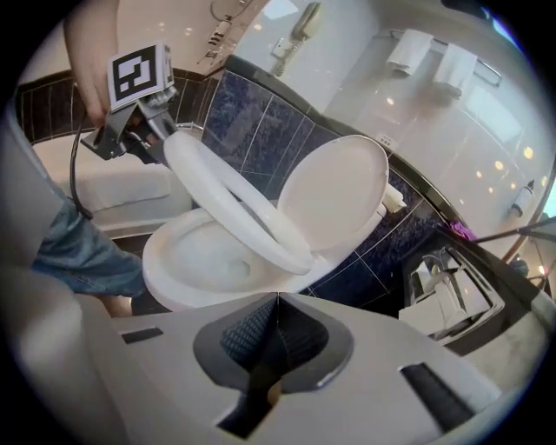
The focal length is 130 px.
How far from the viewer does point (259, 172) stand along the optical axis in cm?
74.2

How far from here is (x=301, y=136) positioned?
68.2 cm

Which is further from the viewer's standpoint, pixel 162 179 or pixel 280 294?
pixel 162 179

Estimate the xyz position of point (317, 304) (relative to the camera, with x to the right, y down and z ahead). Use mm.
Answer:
(27, 55, 83)

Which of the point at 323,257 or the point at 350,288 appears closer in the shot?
the point at 323,257

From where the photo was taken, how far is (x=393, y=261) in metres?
0.48

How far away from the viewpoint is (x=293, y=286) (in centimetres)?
35.8

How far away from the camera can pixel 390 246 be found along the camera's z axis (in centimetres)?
48.6

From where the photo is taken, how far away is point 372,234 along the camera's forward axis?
21.38 inches

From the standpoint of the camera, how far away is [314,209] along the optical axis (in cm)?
47.8

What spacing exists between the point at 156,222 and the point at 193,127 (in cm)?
63.9

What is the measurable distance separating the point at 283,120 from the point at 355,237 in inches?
25.27

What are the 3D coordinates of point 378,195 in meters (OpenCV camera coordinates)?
(0.307, -0.096, 0.342)

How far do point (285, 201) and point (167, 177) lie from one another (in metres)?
0.56

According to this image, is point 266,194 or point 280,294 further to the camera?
point 266,194

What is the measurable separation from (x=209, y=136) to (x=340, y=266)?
2.958 ft

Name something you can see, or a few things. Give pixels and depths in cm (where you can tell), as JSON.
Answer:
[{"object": "denim knee", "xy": [83, 251]}, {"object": "lid", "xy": [334, 195], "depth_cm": 43.5}, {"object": "bowl", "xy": [156, 273]}]

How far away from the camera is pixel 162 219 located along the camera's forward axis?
1.997 ft
